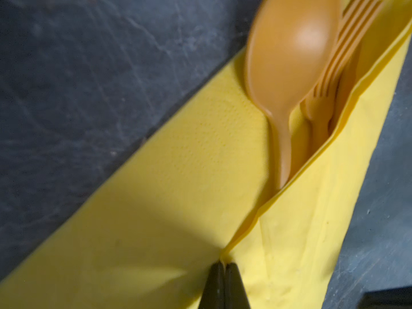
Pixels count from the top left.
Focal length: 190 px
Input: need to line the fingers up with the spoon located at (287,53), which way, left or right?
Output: right
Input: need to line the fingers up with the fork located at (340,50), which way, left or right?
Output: right
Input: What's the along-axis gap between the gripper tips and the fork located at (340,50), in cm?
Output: 3.1 centimetres
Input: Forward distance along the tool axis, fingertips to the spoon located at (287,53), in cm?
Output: 1.8 centimetres
